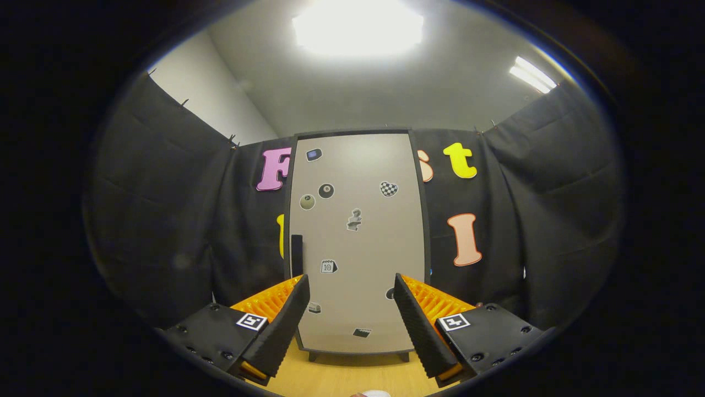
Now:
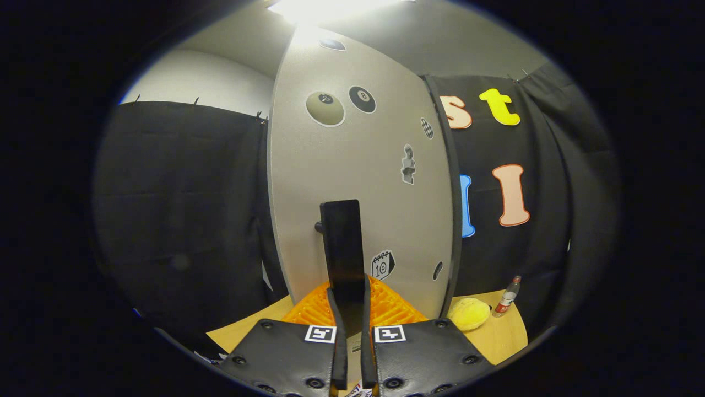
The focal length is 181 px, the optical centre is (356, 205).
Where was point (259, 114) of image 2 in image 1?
[232, 138]
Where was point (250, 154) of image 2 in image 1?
[215, 177]
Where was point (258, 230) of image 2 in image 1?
[211, 256]
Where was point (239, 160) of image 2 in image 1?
[205, 180]
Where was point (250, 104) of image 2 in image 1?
[226, 124]
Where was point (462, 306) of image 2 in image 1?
hidden
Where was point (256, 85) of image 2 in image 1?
[237, 106]
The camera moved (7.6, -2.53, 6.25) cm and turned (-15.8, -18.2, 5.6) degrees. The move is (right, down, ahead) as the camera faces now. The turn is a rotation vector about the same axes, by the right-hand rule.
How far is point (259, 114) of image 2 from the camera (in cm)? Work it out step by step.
Same point in image 1: (232, 138)
Lens distortion: too large to triangulate
Estimated depth ≈ 118.8 cm
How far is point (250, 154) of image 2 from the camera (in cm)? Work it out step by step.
Same point in image 1: (215, 177)
Lens distortion: too large to triangulate
Estimated depth ≈ 107.2 cm
